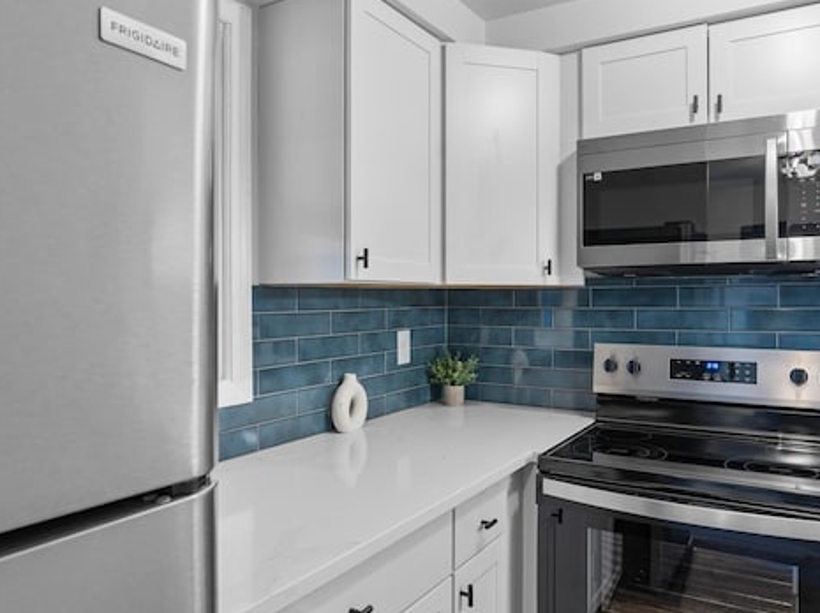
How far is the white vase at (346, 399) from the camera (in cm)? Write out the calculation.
Endpoints: (351, 373), (347, 433)
Actual size ≈ 19.9 cm
Apparent size = sqrt((351 - 347)^2 + (433 - 373)^2) = 60 px
Focal length ≈ 650 px
Distance from the camera = focal length * actual size / apparent size = 650 * 19.9 / 60 = 215.6 cm
